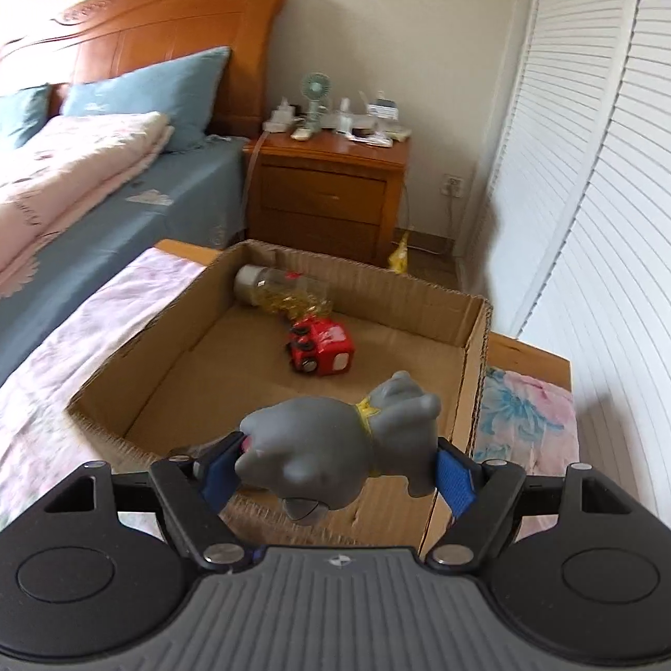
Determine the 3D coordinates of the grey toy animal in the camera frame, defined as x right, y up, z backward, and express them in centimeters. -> [-0.7, -2.8, -10.9]
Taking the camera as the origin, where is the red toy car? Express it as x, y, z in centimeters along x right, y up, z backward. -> [-1.4, 0.2, -32.1]
